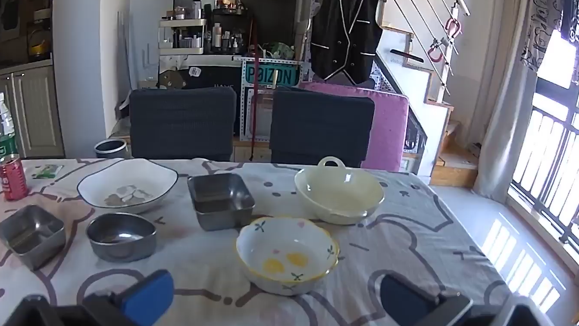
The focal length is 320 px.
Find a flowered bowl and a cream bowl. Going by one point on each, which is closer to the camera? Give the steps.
Flowered bowl: pixel (287, 253), depth ≈ 48.9 cm
Cream bowl: pixel (339, 190), depth ≈ 64.0 cm
Compare the depths: 48.9 < 64.0
Closer: flowered bowl
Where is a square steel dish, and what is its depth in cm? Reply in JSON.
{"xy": [29, 235], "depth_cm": 44.7}
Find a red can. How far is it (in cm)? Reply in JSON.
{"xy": [13, 176], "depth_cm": 50.8}
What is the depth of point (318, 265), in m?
0.47
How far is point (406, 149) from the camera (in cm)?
237.8
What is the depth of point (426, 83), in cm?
208.4
